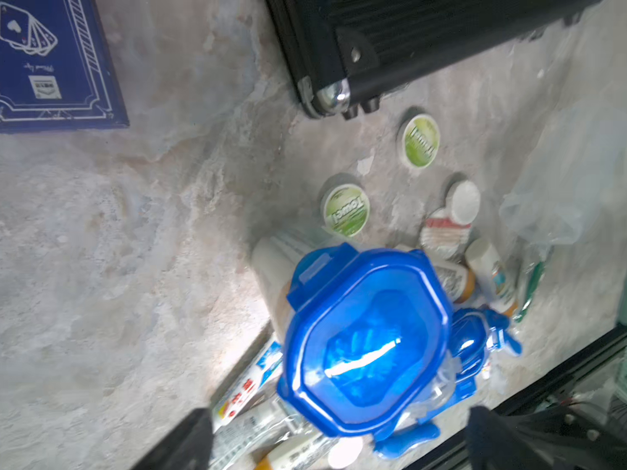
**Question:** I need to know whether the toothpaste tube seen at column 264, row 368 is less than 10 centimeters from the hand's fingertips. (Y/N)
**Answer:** N

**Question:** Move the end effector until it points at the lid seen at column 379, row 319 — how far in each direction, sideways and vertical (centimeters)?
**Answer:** Right by 1.9 centimeters; up by 0.7 centimeters

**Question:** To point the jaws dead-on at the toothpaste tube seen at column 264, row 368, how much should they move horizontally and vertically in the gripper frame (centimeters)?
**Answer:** Left by 6.8 centimeters; down by 11.4 centimeters

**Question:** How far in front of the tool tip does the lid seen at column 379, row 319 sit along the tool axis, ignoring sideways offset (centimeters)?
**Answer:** 4.0 centimeters

